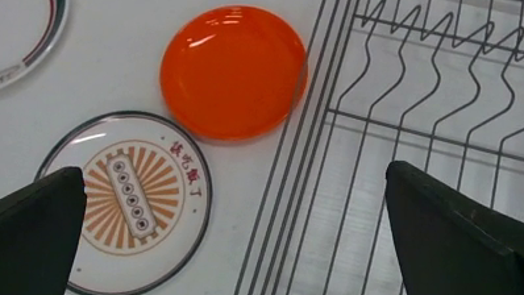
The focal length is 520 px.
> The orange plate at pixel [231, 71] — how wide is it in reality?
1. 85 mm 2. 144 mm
2. 144 mm
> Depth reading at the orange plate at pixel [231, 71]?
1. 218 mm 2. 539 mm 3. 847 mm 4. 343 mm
2. 539 mm
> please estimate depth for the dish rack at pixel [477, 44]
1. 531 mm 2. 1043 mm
1. 531 mm
